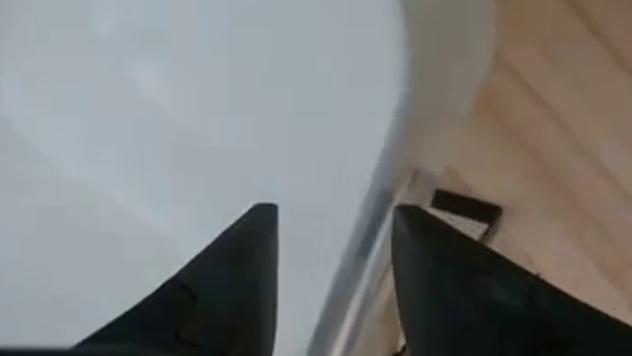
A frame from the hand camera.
Input: Farther one, the point at x=275, y=49 or the point at x=67, y=71?
Output: The farther one is the point at x=67, y=71.
Input: between the point at x=273, y=228 and the point at x=466, y=156 which is further from camera
Output: The point at x=466, y=156 is further away.
Input: distance from camera to the point at x=236, y=316?
Output: Looks like 6.6 cm.
Input: Can you tell how far the point at x=514, y=112 is from the camera?
Output: Depth: 28.4 cm.
Input: what's the real distance the point at x=584, y=125 to the point at x=67, y=71
Output: Looks like 21.9 cm.
Input: What depth does the camera see the point at x=584, y=125 at?
Output: The depth is 27.1 cm.
